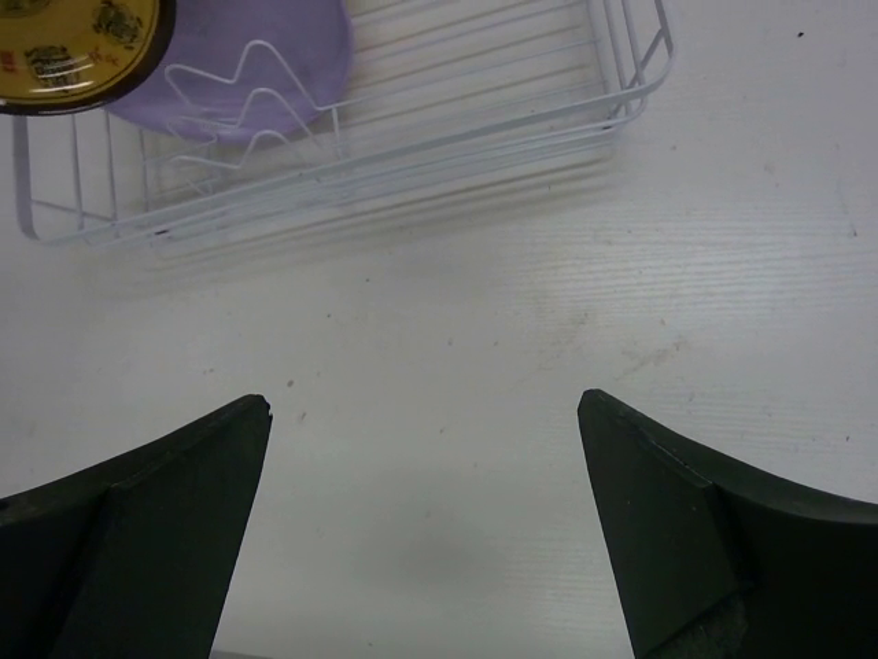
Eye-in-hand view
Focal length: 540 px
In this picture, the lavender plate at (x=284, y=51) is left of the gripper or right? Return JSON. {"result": "left"}
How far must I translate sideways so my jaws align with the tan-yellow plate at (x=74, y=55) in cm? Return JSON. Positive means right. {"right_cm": -17.3}
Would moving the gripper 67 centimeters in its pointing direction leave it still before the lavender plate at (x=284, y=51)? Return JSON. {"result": false}
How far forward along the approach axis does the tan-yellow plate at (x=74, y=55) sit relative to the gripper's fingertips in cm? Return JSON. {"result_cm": 19.2}
